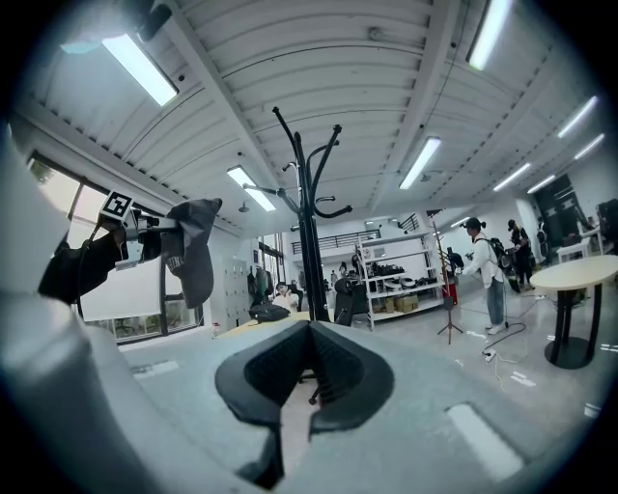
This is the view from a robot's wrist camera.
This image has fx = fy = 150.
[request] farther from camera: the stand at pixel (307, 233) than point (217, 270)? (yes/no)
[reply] No
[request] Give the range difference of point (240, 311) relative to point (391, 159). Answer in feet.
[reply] 3.3 ft
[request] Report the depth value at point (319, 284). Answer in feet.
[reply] 1.2 ft
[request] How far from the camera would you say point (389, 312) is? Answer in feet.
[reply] 8.9 ft
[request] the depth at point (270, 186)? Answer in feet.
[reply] 7.8 ft
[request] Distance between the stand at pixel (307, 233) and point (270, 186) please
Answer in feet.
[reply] 7.8 ft
